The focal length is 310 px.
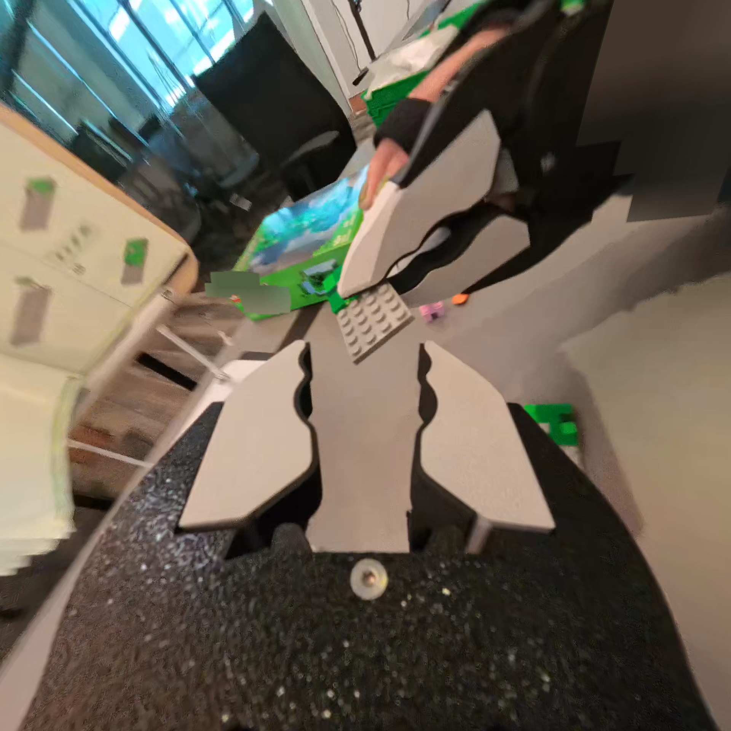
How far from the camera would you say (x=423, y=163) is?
11.9 centimetres

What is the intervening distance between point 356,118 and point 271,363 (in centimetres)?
458.0

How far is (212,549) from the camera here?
0.186 feet

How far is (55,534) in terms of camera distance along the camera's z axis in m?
0.23

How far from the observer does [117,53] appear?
3984 millimetres

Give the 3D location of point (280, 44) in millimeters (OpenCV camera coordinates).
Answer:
(-318, -1195, 1141)

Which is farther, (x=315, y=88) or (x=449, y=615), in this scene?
(x=315, y=88)

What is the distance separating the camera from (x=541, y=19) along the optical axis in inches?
3.98

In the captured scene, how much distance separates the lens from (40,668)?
340 mm

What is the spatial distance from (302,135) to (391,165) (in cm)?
133.2

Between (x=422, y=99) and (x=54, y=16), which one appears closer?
(x=422, y=99)

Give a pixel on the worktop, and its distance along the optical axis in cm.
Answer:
(503, 343), 29.7 cm

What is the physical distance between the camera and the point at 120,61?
4.03 metres

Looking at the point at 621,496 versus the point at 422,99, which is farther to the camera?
the point at 621,496

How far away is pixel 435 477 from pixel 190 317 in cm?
300.2

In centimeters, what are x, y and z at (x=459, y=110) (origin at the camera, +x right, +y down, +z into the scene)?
(3.4, -9.2, 11.1)

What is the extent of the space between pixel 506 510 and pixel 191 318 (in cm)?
299.2

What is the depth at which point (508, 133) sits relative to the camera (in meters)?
0.12
